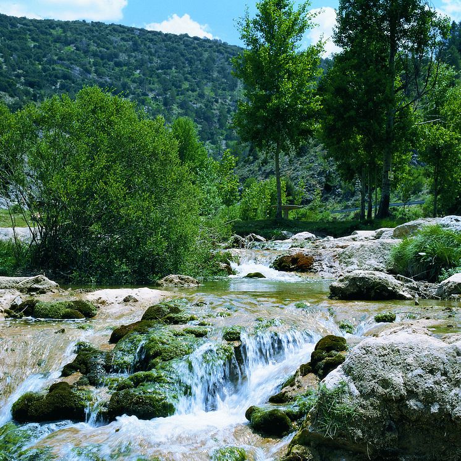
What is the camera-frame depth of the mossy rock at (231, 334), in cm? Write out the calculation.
Opposite edges: (223, 333), (241, 333)
Actual size across the line of sight: about 30.0 cm
Size in the image = 241 - 223 = 18 px
Focal length: about 490 px
Distance from the camera = focal length * actual size / size in the image = 490 * 30.0 / 18 = 816.7 cm
